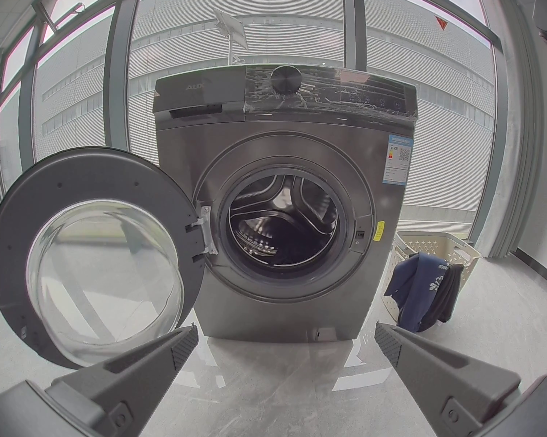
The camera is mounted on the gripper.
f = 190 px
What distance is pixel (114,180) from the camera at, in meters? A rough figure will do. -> 0.26
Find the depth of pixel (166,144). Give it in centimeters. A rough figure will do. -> 39
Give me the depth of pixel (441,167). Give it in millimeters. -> 1126
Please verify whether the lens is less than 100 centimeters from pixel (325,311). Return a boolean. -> True
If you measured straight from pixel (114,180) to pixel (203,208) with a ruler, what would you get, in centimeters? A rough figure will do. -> 21
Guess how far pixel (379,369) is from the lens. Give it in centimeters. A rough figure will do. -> 48
